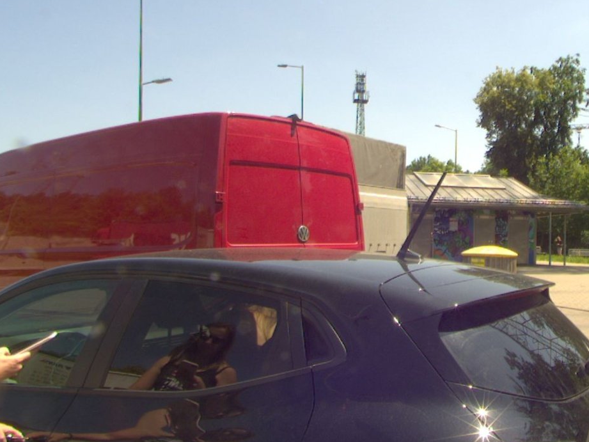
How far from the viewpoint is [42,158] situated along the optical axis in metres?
7.27

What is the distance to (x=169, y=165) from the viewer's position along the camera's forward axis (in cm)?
553

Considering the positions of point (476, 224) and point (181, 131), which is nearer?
point (181, 131)

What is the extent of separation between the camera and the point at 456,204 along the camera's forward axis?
26771mm

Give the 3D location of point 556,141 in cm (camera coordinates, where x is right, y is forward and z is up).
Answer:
(2558, 5852, 758)

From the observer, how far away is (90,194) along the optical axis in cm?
639

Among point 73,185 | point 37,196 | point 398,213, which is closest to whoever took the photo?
point 73,185

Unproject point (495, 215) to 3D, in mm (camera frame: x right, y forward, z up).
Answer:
(9599, 28867, 296)

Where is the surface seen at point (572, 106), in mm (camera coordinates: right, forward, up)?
(27597, 59186, 11096)

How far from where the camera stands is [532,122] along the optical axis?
60.6 metres

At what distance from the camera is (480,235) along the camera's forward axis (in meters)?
28.9

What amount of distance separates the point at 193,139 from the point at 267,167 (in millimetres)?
624

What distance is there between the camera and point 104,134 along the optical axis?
6.43 m

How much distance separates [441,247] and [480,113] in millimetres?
37091

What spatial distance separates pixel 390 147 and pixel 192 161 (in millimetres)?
4471

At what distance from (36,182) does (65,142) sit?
2.05 feet

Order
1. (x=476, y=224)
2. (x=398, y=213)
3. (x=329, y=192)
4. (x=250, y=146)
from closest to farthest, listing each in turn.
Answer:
(x=250, y=146) → (x=329, y=192) → (x=398, y=213) → (x=476, y=224)

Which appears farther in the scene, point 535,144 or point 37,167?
point 535,144

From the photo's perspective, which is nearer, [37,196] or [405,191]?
[37,196]

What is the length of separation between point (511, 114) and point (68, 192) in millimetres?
58429

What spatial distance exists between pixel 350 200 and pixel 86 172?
2.56 m

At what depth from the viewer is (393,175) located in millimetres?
9260

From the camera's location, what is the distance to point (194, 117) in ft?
17.8
